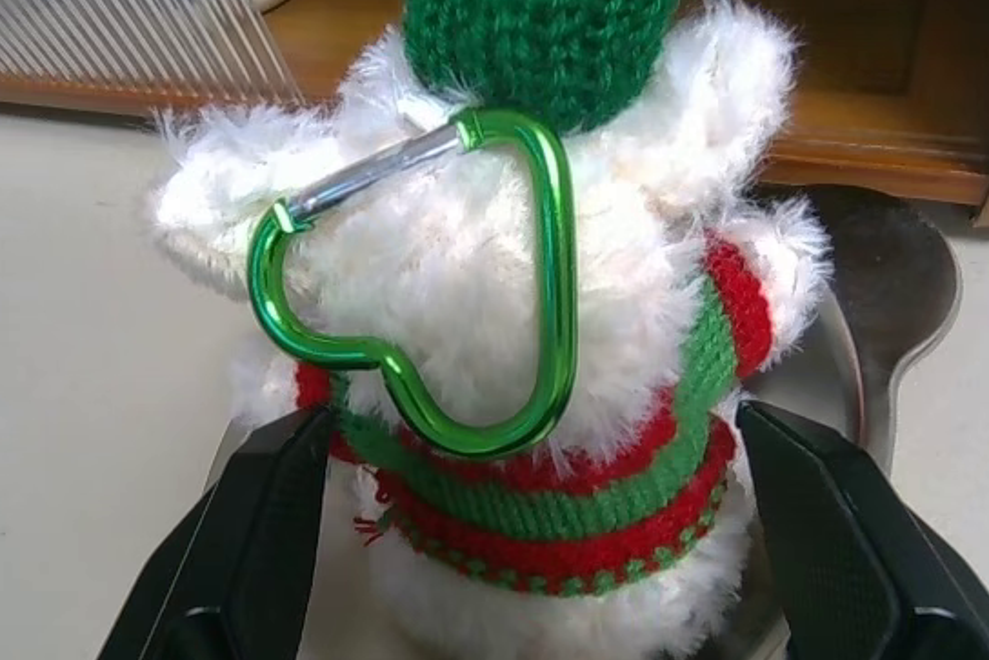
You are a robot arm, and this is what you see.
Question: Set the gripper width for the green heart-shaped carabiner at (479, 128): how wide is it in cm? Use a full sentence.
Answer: The width of the green heart-shaped carabiner at (479, 128) is 4.4 cm.

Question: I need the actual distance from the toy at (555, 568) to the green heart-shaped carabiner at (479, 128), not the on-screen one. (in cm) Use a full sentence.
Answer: Going straight from the toy at (555, 568) to the green heart-shaped carabiner at (479, 128) covers 6.6 cm.

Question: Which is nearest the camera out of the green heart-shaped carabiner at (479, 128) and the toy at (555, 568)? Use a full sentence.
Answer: Measured from the camera, the closer of the green heart-shaped carabiner at (479, 128) and the toy at (555, 568) is the green heart-shaped carabiner.

